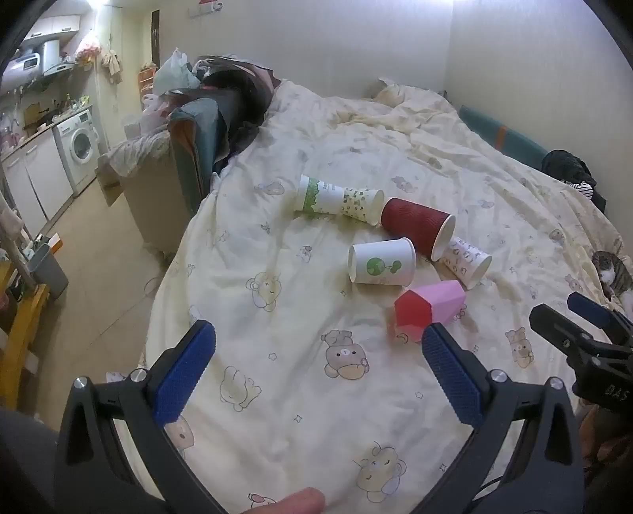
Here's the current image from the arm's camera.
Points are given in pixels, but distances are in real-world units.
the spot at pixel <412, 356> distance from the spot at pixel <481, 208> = 46.3 cm
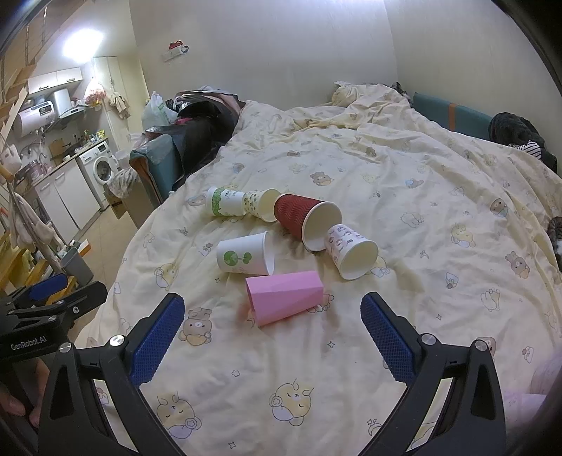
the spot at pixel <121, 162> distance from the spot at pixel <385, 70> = 192.0 cm
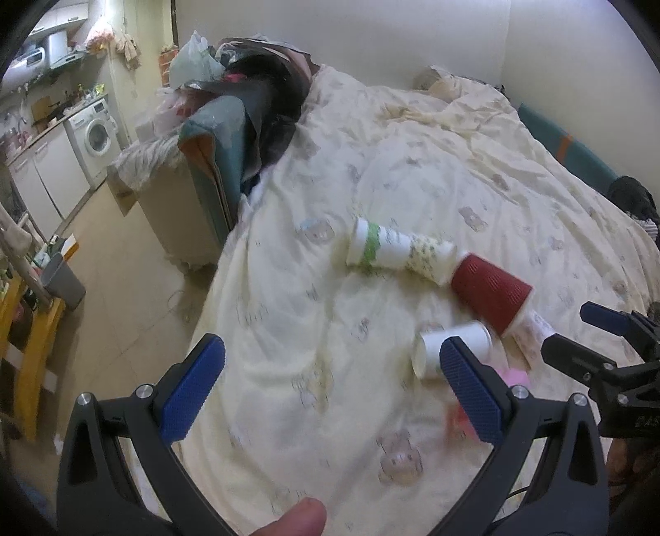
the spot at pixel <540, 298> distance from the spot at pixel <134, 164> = 97.2 cm
